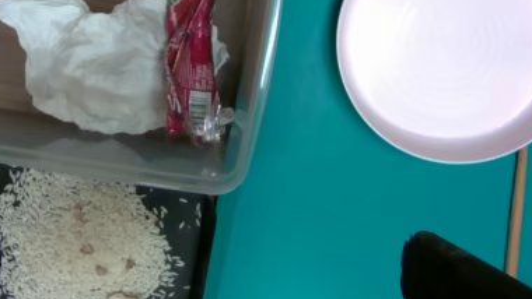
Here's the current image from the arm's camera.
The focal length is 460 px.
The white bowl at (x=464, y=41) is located 341 mm from the end effector's fingertips.
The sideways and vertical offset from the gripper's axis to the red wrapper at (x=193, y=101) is 7 mm left and 82 mm down.
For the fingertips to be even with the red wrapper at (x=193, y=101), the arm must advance 221 mm.
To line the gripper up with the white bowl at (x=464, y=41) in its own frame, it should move 206 mm right and 52 mm down.
